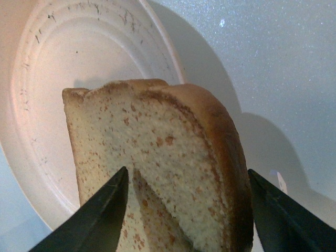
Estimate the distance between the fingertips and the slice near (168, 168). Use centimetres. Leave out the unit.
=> 1.8
